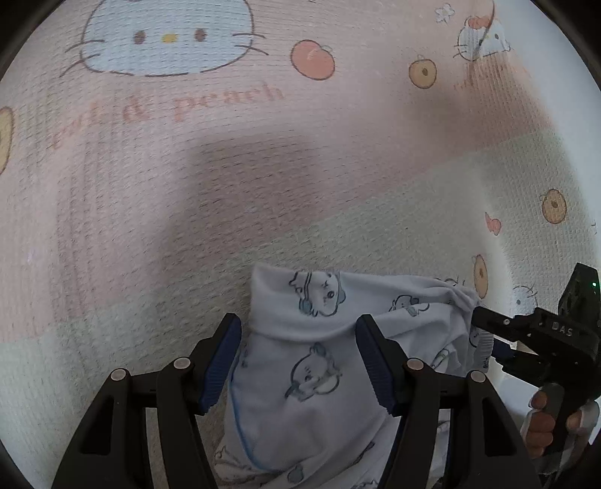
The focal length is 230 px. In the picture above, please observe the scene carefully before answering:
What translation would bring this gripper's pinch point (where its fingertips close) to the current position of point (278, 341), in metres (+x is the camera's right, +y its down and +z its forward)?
(-0.010, 0.011, -0.016)

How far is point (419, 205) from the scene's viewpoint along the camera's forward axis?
0.617 ft

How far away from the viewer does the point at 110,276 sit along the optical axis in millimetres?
87

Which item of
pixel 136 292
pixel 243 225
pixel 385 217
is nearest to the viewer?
pixel 136 292

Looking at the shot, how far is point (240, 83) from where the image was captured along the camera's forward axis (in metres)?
0.135

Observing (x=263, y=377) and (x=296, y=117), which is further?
(x=296, y=117)

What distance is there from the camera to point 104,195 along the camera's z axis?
0.089 m

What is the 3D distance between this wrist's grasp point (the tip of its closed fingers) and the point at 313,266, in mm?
29

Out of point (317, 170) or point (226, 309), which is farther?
point (317, 170)

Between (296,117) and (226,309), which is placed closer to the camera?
(226,309)

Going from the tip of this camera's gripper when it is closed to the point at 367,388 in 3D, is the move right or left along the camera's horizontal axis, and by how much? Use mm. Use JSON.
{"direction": "right", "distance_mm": 44}

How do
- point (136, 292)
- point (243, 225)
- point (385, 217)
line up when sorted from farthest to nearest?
1. point (385, 217)
2. point (243, 225)
3. point (136, 292)

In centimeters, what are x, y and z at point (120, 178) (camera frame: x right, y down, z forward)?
(-9.7, -4.2, 9.4)

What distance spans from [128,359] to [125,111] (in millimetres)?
149

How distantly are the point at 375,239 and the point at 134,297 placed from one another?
15.5 cm

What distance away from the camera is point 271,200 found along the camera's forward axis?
13.0 cm

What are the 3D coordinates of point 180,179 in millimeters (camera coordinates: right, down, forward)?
(-64, -40, 110)

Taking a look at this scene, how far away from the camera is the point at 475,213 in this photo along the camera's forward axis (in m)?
0.246

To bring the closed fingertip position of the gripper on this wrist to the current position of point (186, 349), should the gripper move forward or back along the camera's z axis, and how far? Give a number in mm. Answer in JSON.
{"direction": "back", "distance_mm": 30}

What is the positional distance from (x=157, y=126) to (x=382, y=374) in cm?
17.3

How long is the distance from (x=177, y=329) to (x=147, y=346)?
0.020 m

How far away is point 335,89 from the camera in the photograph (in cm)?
17.3

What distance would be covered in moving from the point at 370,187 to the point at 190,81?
0.158 meters

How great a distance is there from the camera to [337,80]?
178 mm

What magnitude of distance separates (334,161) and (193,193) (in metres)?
0.098

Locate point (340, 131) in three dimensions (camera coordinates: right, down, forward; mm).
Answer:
(34, -97, 163)

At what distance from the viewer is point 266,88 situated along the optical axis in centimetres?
14.3
